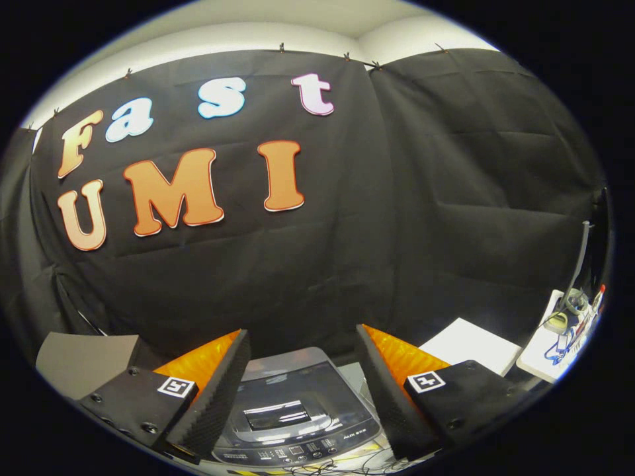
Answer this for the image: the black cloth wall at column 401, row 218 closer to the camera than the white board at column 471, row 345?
No

